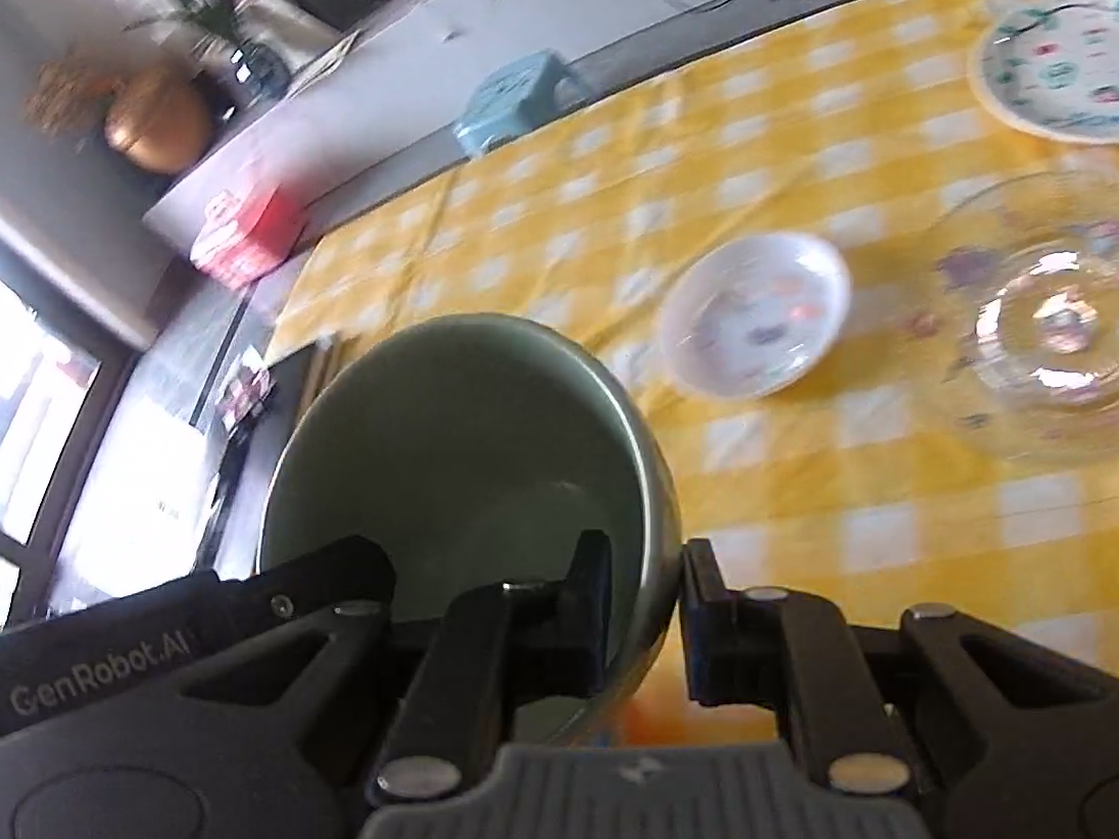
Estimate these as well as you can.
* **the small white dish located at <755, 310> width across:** 9.8 cm.
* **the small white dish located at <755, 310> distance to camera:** 36.5 cm.
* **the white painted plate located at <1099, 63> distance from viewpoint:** 33.6 cm.
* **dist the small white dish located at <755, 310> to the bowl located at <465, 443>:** 22.8 cm.
